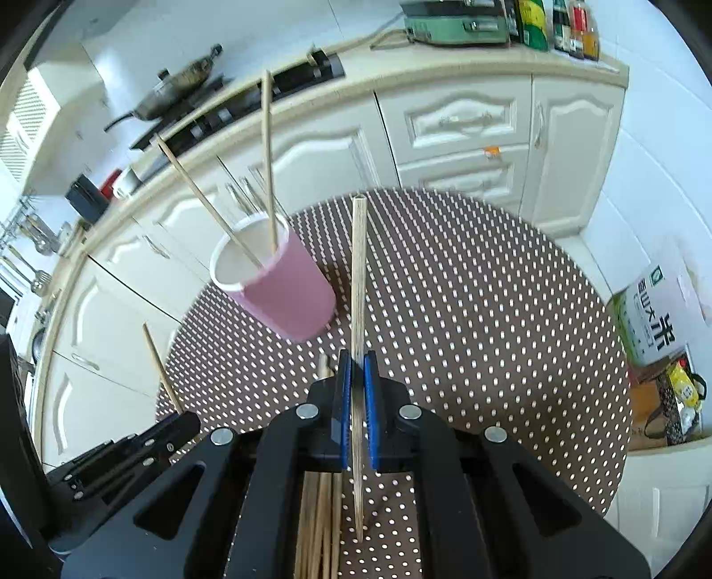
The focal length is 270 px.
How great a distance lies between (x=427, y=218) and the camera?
31.4cm

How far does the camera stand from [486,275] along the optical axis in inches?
10.01

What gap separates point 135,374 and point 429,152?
136.5 centimetres

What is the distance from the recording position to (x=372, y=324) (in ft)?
0.87

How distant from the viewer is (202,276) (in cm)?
95.2

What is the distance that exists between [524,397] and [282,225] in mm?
255

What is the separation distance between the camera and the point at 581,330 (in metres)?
0.19

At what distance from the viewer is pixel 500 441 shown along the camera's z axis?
6.1 cm

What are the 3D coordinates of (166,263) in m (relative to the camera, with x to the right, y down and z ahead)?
(-0.710, -0.101, 0.850)

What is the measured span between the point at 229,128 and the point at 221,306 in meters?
0.47

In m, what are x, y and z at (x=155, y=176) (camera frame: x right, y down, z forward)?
(-0.590, -0.337, 0.599)

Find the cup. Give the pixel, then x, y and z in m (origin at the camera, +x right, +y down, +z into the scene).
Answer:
[285, 294], at (-0.057, 0.003, 0.217)

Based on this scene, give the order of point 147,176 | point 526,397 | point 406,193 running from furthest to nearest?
1. point 147,176
2. point 406,193
3. point 526,397

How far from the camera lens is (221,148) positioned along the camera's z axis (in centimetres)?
53.2

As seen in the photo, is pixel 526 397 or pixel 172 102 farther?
pixel 172 102

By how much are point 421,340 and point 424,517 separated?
0.21 meters

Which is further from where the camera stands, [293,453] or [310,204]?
[310,204]

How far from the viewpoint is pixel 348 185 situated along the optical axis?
69.1 cm
